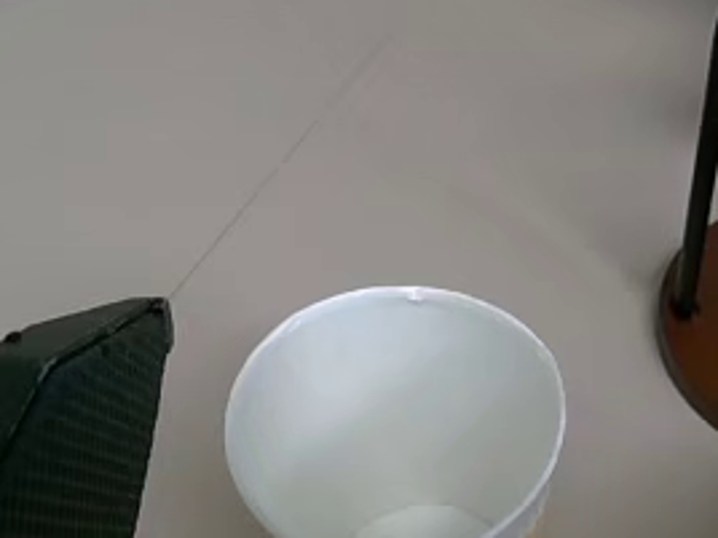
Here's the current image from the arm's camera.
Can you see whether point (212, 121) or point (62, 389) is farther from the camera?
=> point (212, 121)
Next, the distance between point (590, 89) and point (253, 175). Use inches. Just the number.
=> 5.3
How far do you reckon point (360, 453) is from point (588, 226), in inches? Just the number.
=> 5.3
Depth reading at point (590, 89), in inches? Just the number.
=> 16.0
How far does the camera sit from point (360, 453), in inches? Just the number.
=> 10.5
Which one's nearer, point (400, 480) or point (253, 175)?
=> point (400, 480)
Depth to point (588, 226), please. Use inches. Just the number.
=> 14.1
